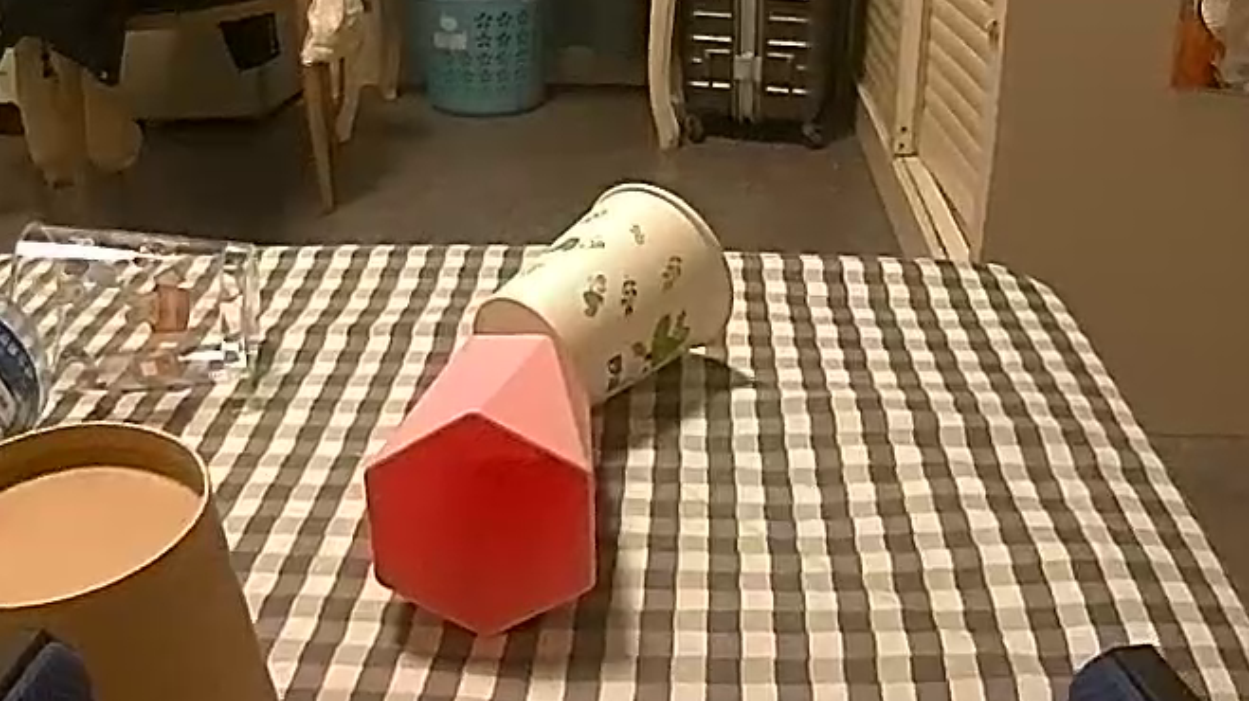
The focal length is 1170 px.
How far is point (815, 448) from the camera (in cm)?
40.8
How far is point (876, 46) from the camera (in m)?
2.224
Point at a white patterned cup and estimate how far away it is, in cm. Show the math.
Pixel: (632, 287)
Edge pixels: (558, 239), (670, 363)
Size in the image = sqrt((670 - 558)^2 + (363 - 239)^2) = 167 px
Real size: about 6.1 cm
Depth = focal length * real size / size in the image = 1170 * 6.1 / 167 = 42.7 cm
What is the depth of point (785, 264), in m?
0.546
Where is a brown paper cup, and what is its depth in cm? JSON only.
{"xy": [84, 535], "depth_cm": 23.6}
